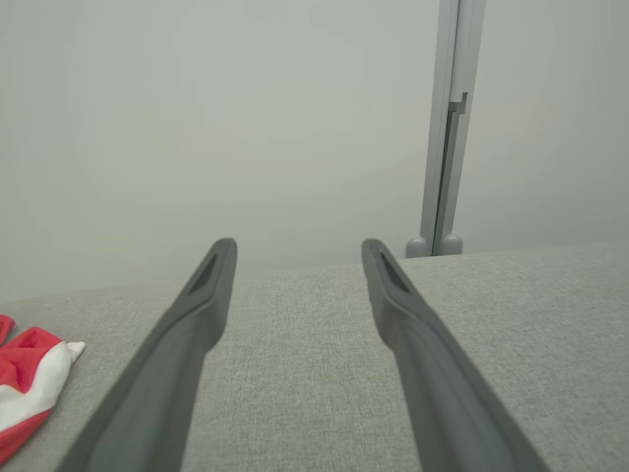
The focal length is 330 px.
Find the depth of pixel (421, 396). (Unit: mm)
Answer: 65 millimeters
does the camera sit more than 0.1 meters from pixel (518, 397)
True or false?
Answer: true
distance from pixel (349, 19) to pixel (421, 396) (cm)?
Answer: 53.8 centimeters
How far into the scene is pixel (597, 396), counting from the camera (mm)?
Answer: 180 millimeters
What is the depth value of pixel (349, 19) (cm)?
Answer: 47.0 centimeters
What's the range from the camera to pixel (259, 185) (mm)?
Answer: 574 millimeters
